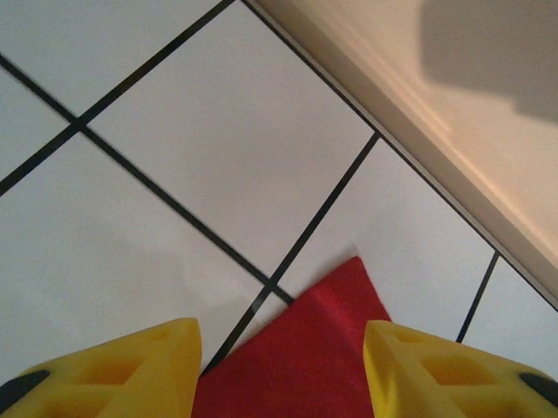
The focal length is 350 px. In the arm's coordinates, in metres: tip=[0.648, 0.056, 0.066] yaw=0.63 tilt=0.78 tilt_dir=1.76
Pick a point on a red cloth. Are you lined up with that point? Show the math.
Red cloth: at (301, 369)
Where the gripper would land if it went straight down: (233, 322)
Error right in the image: about 0.030 m
Error up in the image: about -0.020 m
Image right, in the arm's axes = (cos(yaw), sin(yaw)) = (cos(0.63), sin(0.63)) = (0.808, 0.589)
Image up, in the arm's axes = (-sin(yaw), cos(yaw)) = (-0.589, 0.808)
Move = error right * image right + error up * image up = 0.030 * (0.808, 0.589) + (-0.020) * (-0.589, 0.808) = (0.036, 0.002) m
Goal = tip + move = (0.648, 0.056) + (0.036, 0.002) = (0.684, 0.058) m
Length of the move = sqrt(0.036^2 + 0.002^2) = 0.036 m
Lined up (within 0.02 m)? 0.036 >= 0.02, so no
